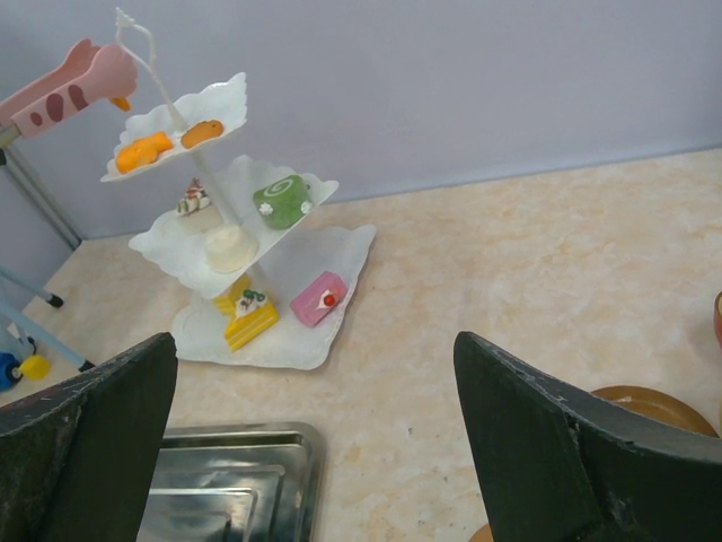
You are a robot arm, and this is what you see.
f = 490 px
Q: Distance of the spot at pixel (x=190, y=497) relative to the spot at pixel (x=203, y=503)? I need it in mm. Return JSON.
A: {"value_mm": 18}
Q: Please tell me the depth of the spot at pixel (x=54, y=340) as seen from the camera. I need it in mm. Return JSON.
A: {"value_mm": 601}
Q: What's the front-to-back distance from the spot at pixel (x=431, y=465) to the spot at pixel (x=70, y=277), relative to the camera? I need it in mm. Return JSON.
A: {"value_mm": 442}
